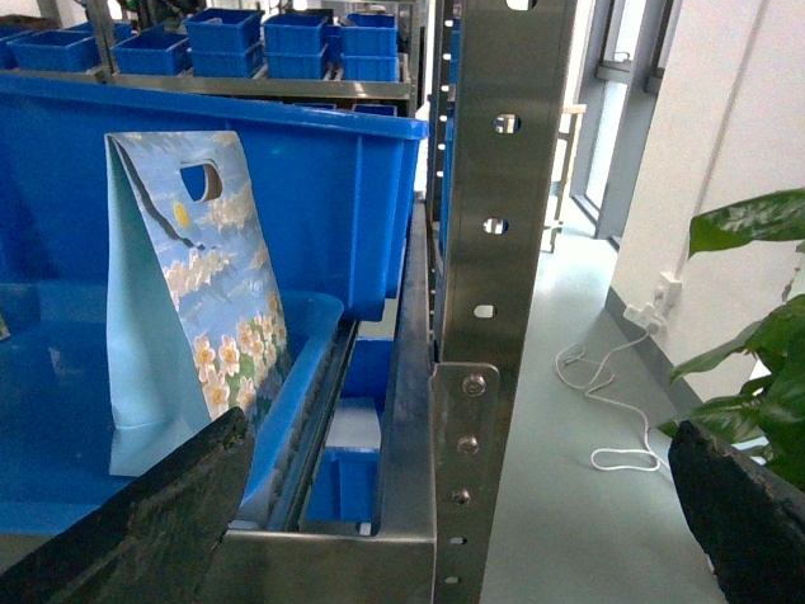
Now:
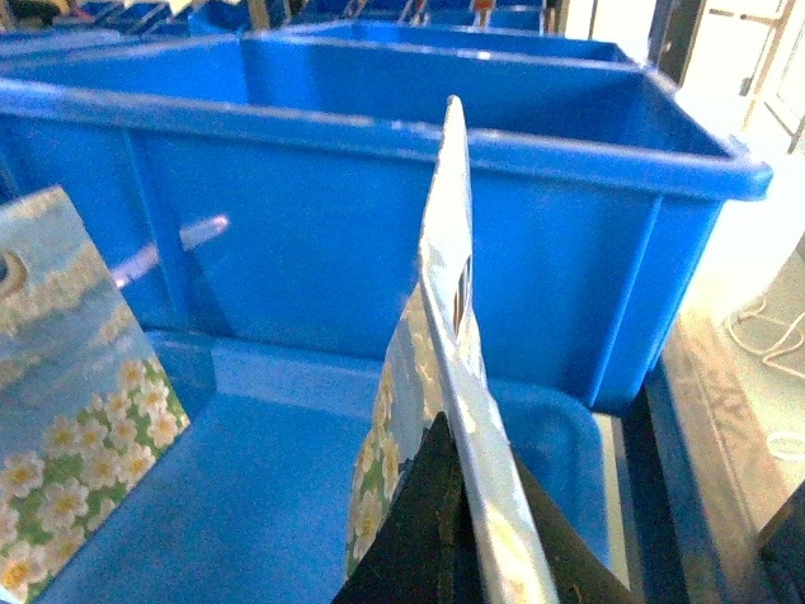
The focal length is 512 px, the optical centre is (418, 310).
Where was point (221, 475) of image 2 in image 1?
[36, 361]
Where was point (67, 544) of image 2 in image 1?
out of view
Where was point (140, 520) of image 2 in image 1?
out of view
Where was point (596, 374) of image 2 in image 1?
[350, 281]
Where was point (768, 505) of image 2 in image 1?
hidden
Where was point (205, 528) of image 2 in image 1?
[15, 387]
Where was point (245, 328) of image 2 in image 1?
[71, 267]
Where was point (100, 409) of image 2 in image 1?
out of view
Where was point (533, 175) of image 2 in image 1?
[282, 124]
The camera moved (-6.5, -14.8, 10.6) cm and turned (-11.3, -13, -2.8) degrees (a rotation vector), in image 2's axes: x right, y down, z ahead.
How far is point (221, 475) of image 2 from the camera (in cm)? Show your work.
Match in image 1: (36, 361)
Lens distortion: small
Corrected for the turn = (36, 361) rotated by (11.3, 13, 2.8) degrees = (193, 245)
Disparity in y = 245 - 475 = -230 px
Pixels from centre = 245 - 310 = -65 px
Depth = (focal length * move down - pixels from centre * move ahead) / disparity = (512 * (-14.8) - (-65) * 10.6) / (-230) = (-7577.6 - (-689)) / (-230) = -6888.6 / (-230) = 30.0 cm
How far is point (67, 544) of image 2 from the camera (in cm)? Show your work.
Match in image 1: out of view, so can't triangulate
Depth by eye ≈ 24.7 cm
